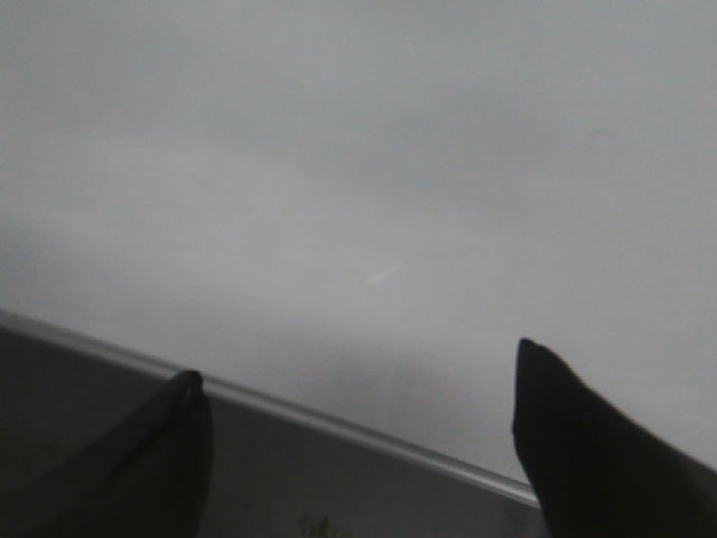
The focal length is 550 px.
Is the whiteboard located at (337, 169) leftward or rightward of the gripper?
left
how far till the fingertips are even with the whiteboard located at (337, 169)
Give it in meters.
0.204
